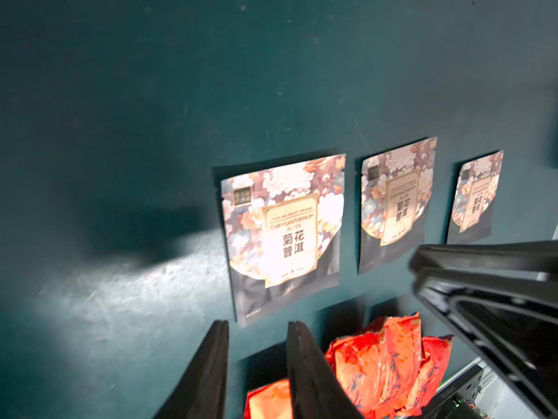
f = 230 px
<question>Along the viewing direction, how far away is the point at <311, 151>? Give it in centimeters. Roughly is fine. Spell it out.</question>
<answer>Fourteen centimetres.</answer>
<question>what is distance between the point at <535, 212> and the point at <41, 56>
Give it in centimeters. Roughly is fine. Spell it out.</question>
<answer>Fifty-two centimetres.</answer>
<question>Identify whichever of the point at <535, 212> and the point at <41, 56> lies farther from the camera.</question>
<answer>The point at <535, 212>.</answer>
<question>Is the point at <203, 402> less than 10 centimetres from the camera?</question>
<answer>Yes.</answer>
